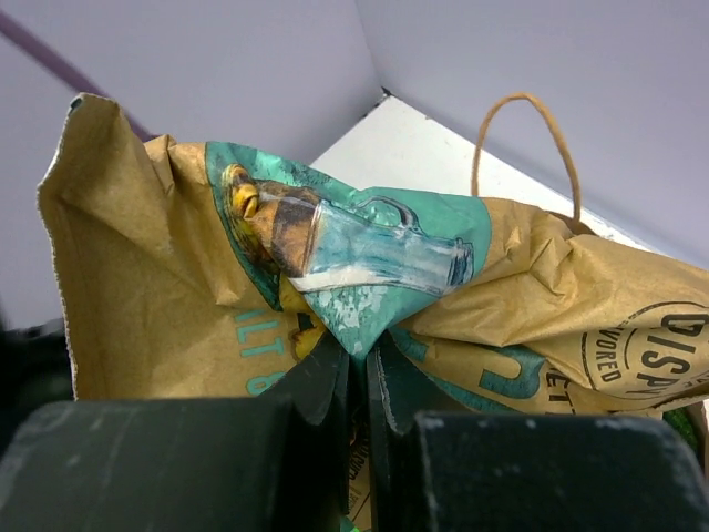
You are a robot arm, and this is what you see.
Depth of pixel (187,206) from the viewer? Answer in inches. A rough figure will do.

5

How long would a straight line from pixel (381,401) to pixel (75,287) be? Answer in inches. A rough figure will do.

3

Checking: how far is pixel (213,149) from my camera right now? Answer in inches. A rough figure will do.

5

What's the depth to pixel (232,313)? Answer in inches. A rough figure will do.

5

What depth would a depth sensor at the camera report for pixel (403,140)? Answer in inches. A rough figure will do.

27

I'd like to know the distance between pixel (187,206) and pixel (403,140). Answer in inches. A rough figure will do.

24

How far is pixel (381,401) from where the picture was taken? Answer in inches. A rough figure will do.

3

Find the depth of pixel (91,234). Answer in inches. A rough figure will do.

4

